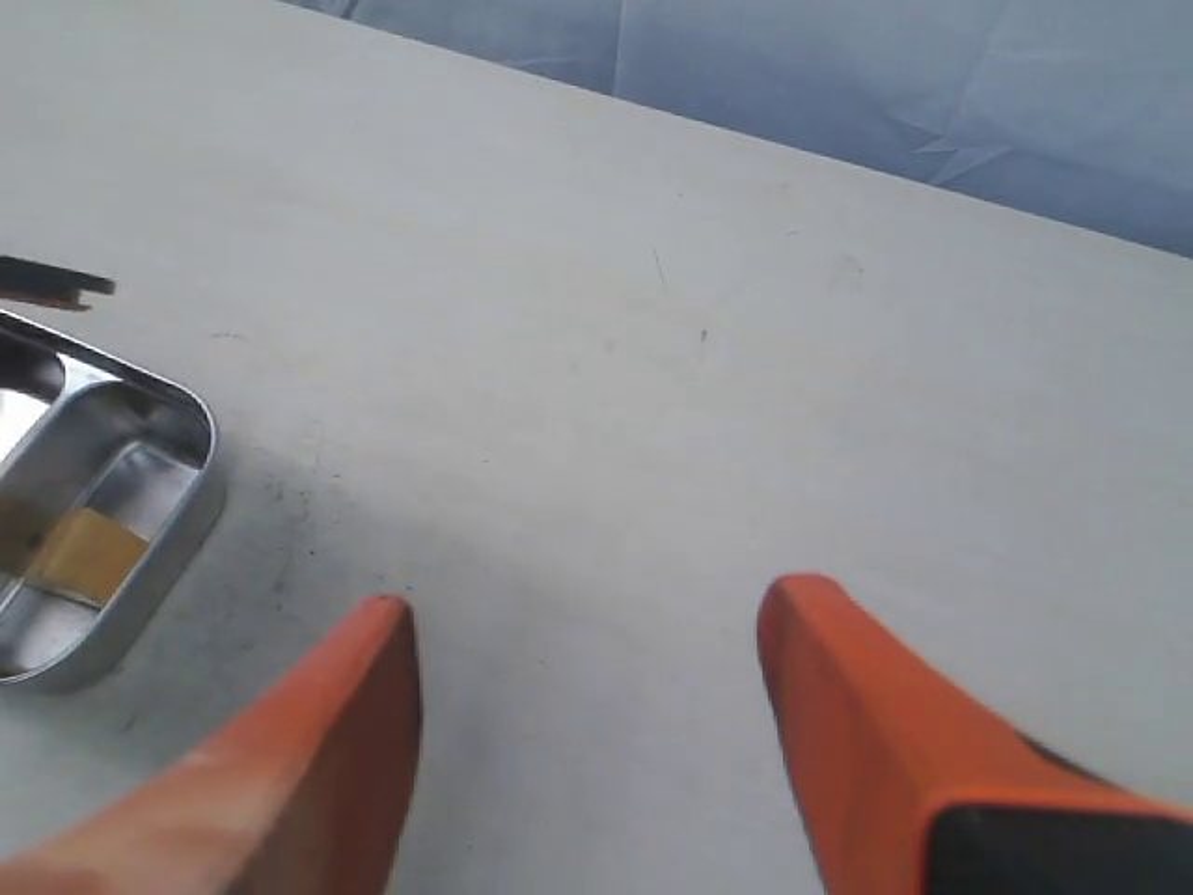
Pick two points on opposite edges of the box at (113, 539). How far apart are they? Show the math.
Actual span ≈ 14.3 cm
Endpoints: (113, 358), (113, 668)
Span in the image = 668 − 358 = 310 px
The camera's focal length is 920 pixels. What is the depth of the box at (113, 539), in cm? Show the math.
Distance from the camera = focal length × actual span / span in the image = 920 × 14.3 / 310 = 42.4 cm
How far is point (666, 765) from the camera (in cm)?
42.4
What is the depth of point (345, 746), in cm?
8.8
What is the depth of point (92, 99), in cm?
60.5
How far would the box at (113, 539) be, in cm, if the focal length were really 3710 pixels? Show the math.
Distance from the camera = focal length × actual span / span in the image = 3710 × 14.3 / 310 = 171.1 cm
